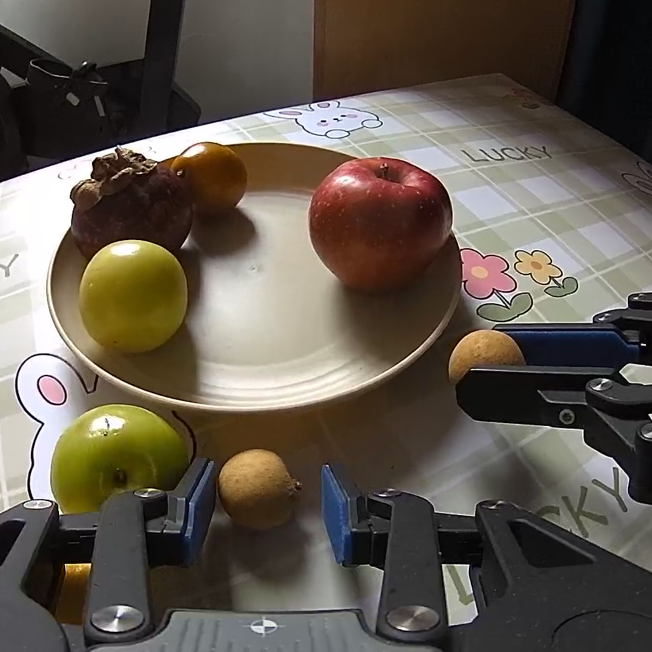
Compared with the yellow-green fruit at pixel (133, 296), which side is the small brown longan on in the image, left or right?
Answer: right
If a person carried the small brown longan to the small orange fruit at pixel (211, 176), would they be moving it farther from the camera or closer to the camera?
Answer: farther
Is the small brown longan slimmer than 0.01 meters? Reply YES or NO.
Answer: NO
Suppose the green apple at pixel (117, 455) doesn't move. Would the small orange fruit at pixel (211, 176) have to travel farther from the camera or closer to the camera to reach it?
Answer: closer
